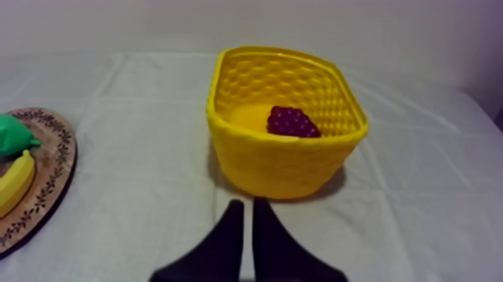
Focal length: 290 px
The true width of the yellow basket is 0.162 meters.
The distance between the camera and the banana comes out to 0.267 meters.
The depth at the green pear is 0.310 meters.
